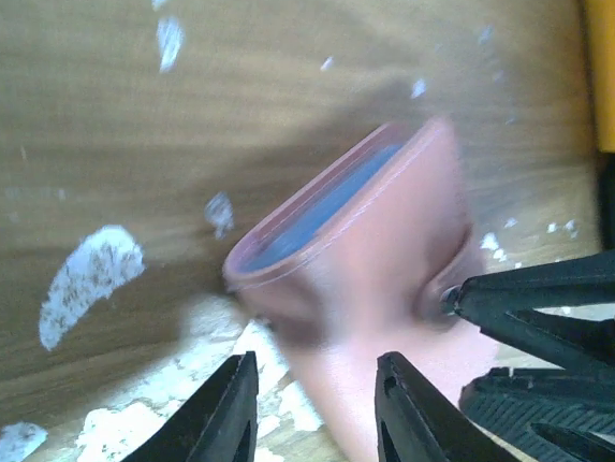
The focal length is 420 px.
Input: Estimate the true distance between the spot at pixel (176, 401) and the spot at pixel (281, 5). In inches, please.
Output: 4.0 inches
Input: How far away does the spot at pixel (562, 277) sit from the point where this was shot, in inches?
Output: I'd estimate 4.4 inches.
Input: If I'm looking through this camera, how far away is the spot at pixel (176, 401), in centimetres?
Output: It's roughly 10.5 centimetres from the lens.
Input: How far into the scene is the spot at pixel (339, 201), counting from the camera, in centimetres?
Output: Maybe 10.9 centimetres.
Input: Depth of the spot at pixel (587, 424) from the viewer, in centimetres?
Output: Roughly 8.7 centimetres.
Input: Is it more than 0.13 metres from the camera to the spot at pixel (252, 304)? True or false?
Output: false
